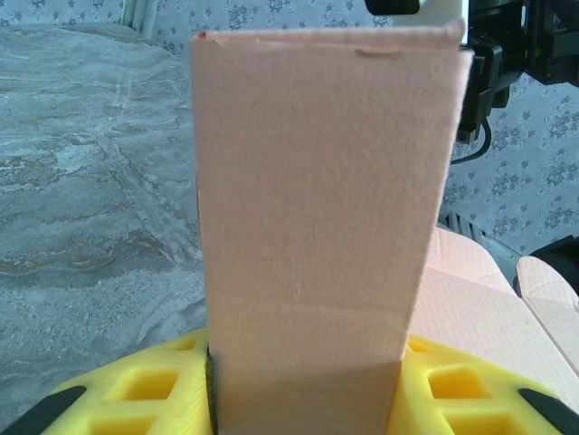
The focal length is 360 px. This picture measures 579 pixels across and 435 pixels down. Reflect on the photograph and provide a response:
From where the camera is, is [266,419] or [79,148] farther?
[79,148]

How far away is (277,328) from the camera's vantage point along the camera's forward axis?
6.6 cm

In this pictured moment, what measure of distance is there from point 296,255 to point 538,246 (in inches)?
30.42

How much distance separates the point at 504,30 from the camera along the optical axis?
26.0 cm

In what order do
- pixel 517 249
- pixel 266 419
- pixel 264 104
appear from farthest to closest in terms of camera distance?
pixel 517 249
pixel 266 419
pixel 264 104

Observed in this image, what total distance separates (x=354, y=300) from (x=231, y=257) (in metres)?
0.023

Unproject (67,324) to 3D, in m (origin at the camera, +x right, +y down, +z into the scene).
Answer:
(-0.152, 0.072, 0.236)

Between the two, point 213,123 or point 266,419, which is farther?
point 266,419

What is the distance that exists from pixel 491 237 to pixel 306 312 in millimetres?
730

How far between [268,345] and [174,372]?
0.019 metres

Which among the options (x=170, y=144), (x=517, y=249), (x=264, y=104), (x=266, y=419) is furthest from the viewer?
(x=517, y=249)

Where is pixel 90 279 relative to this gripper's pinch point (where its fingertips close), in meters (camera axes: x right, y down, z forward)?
(-0.155, 0.011, 0.173)

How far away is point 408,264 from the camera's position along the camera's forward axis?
61 mm

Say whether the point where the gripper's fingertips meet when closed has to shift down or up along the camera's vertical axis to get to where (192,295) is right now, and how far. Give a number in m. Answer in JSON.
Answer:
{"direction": "down", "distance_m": 0.030}

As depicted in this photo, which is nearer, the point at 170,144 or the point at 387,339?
the point at 387,339

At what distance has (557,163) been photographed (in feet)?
1.968

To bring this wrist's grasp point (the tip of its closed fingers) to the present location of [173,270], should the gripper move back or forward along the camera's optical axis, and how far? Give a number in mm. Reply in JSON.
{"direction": "forward", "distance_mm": 213}

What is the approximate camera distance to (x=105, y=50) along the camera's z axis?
1.761 feet

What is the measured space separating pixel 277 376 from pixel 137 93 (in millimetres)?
510

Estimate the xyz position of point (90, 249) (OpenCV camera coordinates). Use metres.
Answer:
(-0.164, 0.025, 0.284)

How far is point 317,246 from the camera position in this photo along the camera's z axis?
0.060 m

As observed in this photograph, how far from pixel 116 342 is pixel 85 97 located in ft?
1.064

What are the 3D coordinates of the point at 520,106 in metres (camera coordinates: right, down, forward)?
(0.371, -0.182, 0.575)

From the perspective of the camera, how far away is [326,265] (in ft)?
0.202

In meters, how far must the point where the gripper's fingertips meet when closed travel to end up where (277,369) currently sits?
0.024

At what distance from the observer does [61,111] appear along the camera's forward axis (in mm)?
389

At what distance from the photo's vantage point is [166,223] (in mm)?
340
